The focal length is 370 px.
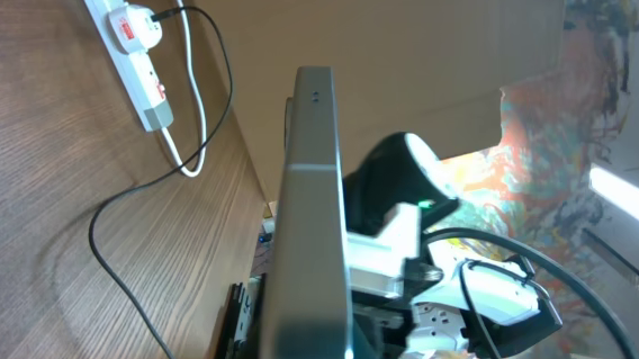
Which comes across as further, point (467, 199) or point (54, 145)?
point (467, 199)

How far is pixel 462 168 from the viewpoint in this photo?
2.75 meters

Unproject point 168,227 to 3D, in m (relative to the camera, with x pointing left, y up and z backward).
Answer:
(0.203, -0.065, -0.482)

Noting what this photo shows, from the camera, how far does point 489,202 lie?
2.89 metres

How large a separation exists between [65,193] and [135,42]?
0.656 feet

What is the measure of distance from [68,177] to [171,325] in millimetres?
220

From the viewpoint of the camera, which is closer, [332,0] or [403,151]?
[403,151]

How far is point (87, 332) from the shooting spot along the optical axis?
0.31 meters

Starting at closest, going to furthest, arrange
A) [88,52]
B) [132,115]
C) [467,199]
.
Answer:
1. [88,52]
2. [132,115]
3. [467,199]

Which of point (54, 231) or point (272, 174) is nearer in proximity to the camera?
point (54, 231)

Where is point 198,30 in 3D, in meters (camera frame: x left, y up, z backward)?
(0.256, 0.314, -0.770)

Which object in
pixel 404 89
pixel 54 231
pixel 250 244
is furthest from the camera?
pixel 404 89

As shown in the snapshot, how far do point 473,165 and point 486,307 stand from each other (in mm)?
2559

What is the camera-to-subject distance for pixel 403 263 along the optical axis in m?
0.17

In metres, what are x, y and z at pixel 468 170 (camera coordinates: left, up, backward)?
(-1.120, 0.066, -2.768)

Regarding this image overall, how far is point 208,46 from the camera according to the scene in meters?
0.81

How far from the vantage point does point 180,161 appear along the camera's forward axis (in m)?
0.55

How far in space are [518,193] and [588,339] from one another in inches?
64.75

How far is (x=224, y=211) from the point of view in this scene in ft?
2.29

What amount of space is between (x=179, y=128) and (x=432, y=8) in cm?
60.0

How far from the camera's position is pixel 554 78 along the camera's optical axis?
247.6cm

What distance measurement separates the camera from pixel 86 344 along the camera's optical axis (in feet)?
1.01

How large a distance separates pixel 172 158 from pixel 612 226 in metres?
3.59
